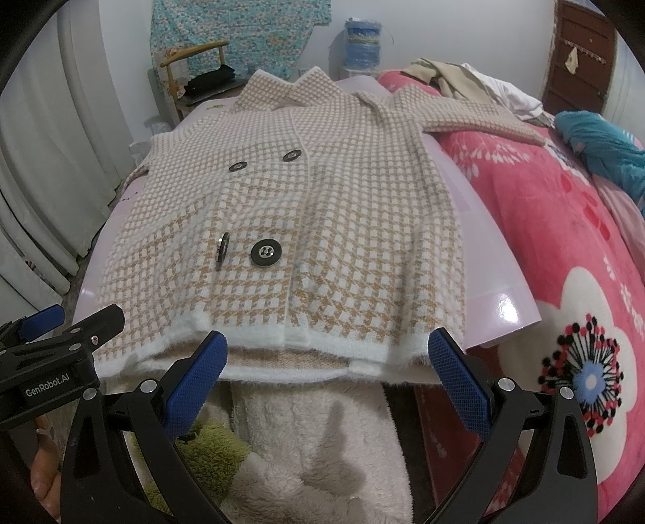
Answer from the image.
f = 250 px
What's the difference between how far the point at (167, 197) is and how far the point at (287, 365) is from the camera?
Approx. 12.8 cm.
Which object, the point at (482, 367) or the point at (444, 302), has more distance to the camera?
The point at (444, 302).
dist the point at (335, 54) to the point at (247, 339)?
Approx. 201.7 cm.
Not the pixel distance, the real one: how far is the point at (482, 367) from the point at (167, 197)?
Approx. 39.3 cm.
What depth does the camera see the point at (335, 54) at?
Approx. 135.0 cm.
For this image, determine the depth of the point at (247, 339).
Approx. 16.7 cm.
What distance separates the point at (239, 319) from the camera?
Approx. 17.5 cm.
